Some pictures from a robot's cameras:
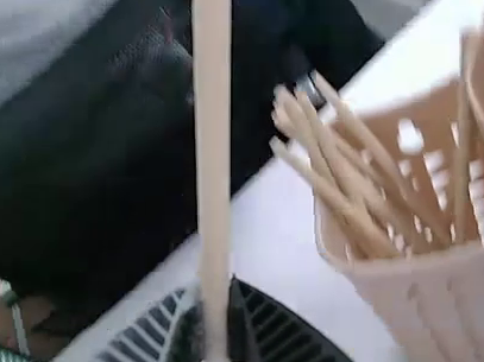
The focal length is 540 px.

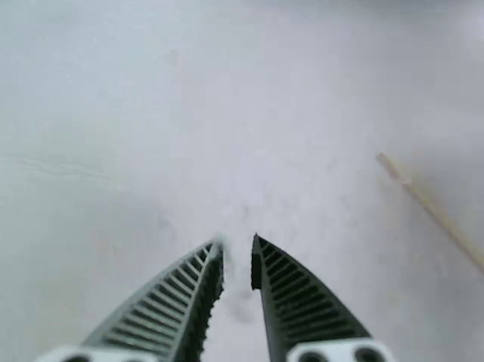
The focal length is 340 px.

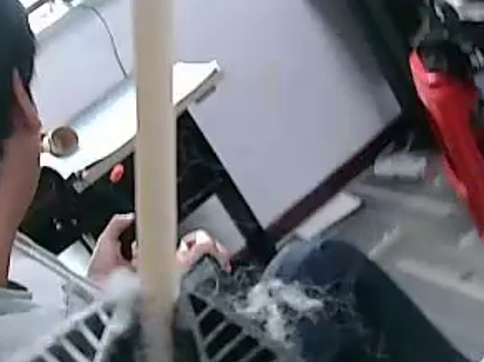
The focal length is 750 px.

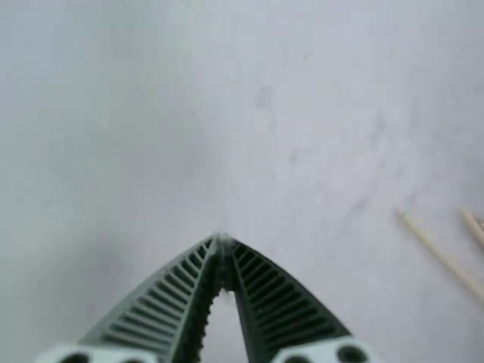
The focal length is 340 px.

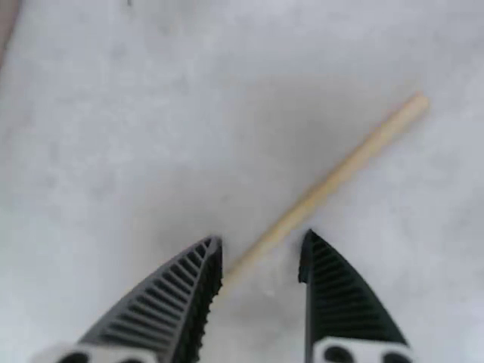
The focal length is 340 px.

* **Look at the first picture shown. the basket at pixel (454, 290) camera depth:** 22 centimetres.
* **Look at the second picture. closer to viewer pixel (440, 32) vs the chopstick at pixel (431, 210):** The chopstick at pixel (431, 210).
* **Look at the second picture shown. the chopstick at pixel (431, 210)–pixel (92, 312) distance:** 28 centimetres.
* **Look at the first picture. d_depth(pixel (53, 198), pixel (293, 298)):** 11 centimetres.
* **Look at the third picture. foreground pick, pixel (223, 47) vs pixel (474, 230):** Pixel (474, 230).
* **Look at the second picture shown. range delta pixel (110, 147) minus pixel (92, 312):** 6 centimetres.
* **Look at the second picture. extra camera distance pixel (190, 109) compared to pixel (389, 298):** 9 centimetres.
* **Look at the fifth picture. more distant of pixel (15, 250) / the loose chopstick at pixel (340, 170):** Pixel (15, 250).
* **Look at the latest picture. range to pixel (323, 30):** 11 centimetres.
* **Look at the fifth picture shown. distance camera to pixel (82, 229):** 14 centimetres.
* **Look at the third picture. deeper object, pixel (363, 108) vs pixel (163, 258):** Pixel (363, 108).
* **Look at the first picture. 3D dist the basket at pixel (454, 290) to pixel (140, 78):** 33 centimetres.
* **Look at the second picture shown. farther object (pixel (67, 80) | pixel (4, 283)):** Pixel (67, 80).
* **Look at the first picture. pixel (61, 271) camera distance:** 61 centimetres.
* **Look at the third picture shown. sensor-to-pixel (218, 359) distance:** 11 centimetres.
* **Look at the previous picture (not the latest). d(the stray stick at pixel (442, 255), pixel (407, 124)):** 8 centimetres.
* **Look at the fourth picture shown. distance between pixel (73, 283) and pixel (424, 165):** 22 centimetres.
